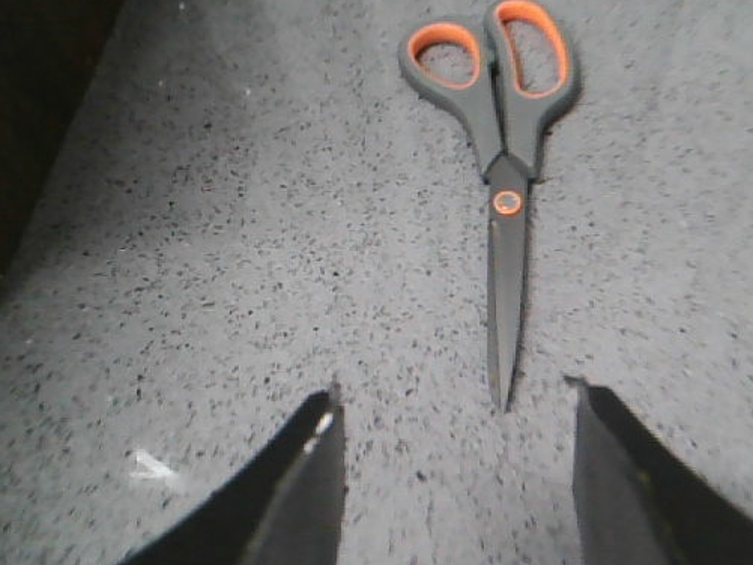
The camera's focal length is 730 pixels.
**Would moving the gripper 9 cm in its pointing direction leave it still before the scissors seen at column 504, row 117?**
yes

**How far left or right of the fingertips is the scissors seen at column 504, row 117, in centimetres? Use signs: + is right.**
2.1

